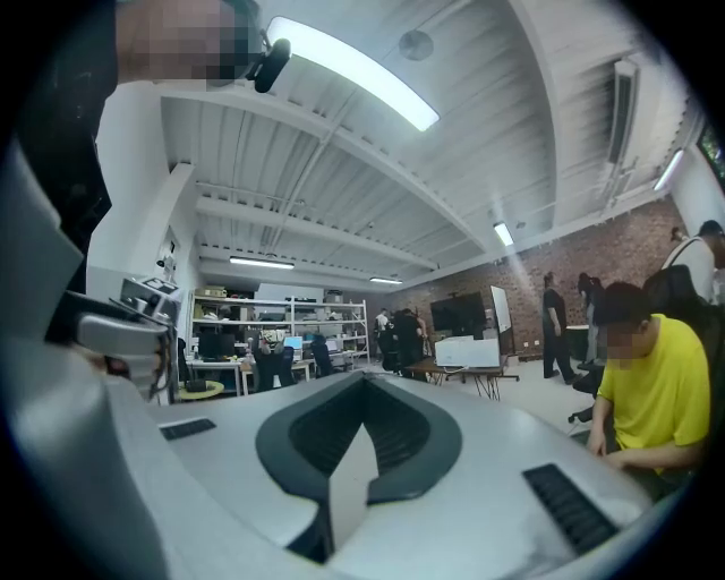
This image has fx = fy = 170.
(1) Please report the distance between the lens and the spot at <435, 258>. Answer in centimeters. A rough figure will do. Digits only.
Solution: 428
(2) Please report the distance between the lens and the spot at <309, 278>. Answer in centimeters. A rough figure will do. Digits only.
Solution: 434
(3) Please report the distance between the lens and the spot at <487, 213>. Answer in centimeters. A rough figure will do. Digits only.
Solution: 248
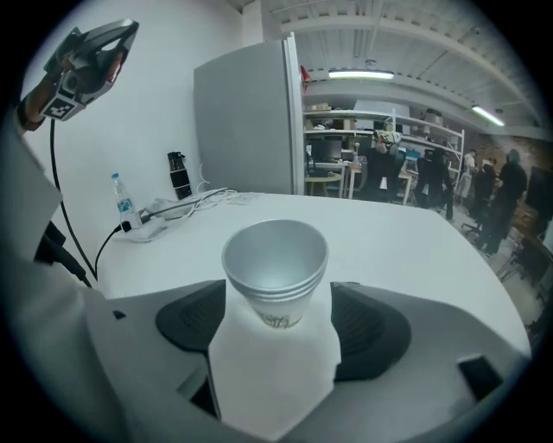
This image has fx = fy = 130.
(4) Please report the distance between the lens and the spot at <214, 154>. Answer in centimeters. A rough figure will do. Digits only.
Solution: 63
(5) Please report the distance between the lens and the spot at <330, 163>. Answer in centimeters. A rough figure will do. Digits only.
Solution: 225
(6) Please report the distance between the lens and the spot at <357, 256>. Answer in centimeters. A rough figure will do. Digits only.
Solution: 22
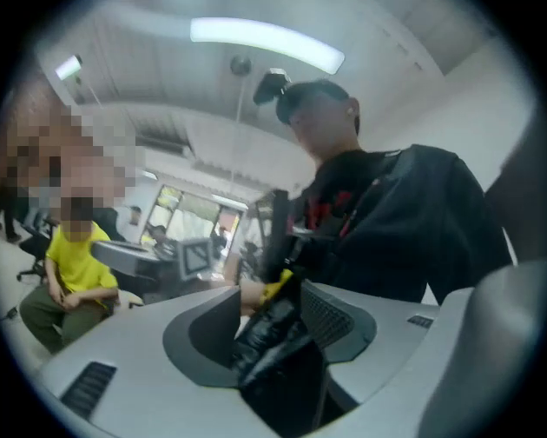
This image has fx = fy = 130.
(7) Please report the distance between the lens and the spot at <266, 161>. Answer in centimeters. A rough figure will do. Digits only.
Solution: 239
(8) Please report the distance between the lens and the spot at <204, 171>. Answer in centimeters. A rough figure will do. Digits only.
Solution: 293
(9) Please report the distance between the lens and the spot at <294, 152>. Answer in centimeters. A rough figure will do. Digits only.
Solution: 201
